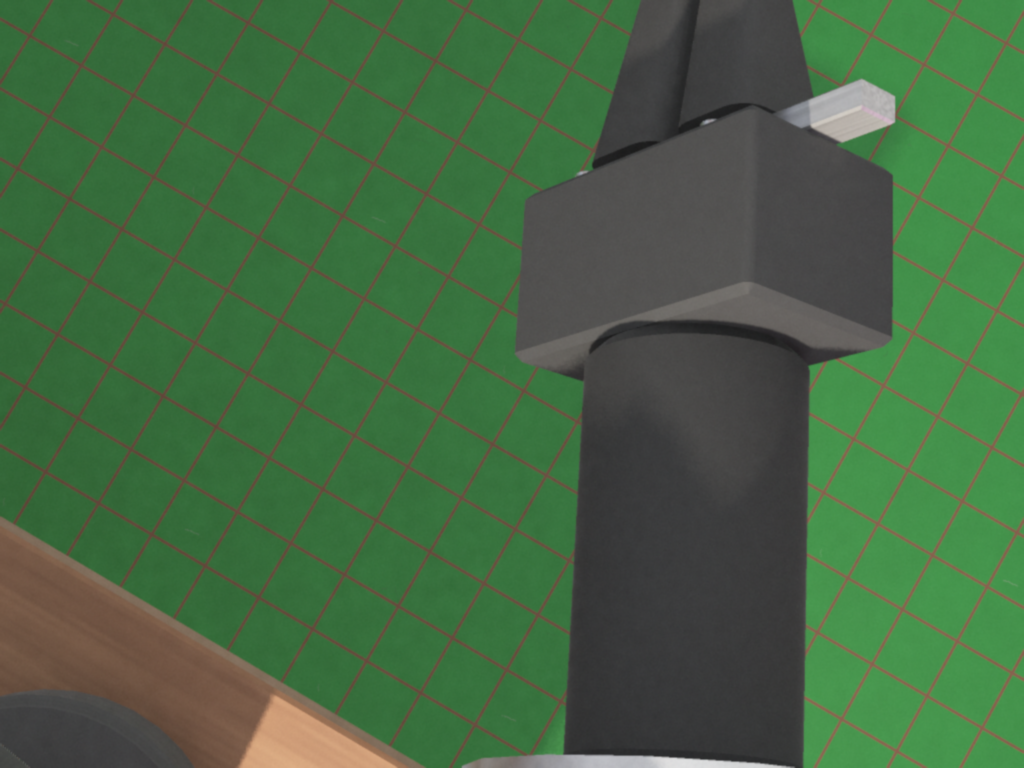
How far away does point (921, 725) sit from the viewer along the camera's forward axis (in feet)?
5.13

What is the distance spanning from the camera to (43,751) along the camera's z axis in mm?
632

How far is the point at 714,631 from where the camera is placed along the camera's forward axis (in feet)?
0.99

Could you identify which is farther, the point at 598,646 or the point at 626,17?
the point at 626,17

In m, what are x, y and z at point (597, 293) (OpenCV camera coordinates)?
(0.016, -0.017, 0.335)

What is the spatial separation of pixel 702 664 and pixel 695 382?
1.94 inches

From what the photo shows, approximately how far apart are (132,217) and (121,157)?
5.6cm

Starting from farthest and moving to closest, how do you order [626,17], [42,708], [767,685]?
[626,17]
[42,708]
[767,685]

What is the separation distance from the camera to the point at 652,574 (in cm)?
30.7

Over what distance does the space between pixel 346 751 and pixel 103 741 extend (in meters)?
0.09

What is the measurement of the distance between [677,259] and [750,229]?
0.02 meters

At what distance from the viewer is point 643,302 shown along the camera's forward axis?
0.32 metres

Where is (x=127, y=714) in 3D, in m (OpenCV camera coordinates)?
(-0.139, 0.119, 0.650)

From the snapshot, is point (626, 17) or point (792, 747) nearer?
point (792, 747)

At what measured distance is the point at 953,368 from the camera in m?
1.60

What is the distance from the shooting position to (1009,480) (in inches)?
62.45

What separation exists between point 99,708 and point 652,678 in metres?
0.38

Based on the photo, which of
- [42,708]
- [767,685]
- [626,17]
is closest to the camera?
[767,685]

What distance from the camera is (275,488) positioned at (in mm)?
1583

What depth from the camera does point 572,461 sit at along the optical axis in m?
1.59

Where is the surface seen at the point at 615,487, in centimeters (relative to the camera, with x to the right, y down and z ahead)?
(1.8, 1.8, 31.6)
